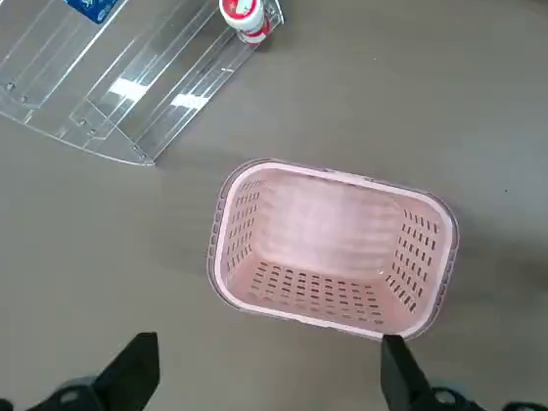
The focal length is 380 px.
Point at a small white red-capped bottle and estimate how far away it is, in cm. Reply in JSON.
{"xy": [242, 6], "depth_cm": 48.1}
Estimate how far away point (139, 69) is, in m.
0.612
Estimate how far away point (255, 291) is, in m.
0.534
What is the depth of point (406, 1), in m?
0.583
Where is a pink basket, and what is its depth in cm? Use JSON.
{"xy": [347, 252], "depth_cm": 64.6}
